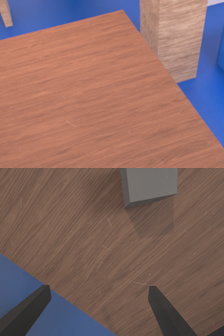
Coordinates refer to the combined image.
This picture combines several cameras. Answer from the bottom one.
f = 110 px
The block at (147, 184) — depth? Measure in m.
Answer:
0.112 meters or so.
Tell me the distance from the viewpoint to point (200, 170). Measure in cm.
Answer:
Roughly 15.2 centimeters.
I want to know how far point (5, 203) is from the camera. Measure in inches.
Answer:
Approximately 6.5 inches.
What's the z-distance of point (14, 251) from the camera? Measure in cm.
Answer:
Estimated at 18.8 centimeters.
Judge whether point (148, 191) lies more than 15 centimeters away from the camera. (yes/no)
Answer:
No
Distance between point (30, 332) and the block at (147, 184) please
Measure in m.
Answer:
~1.743 meters
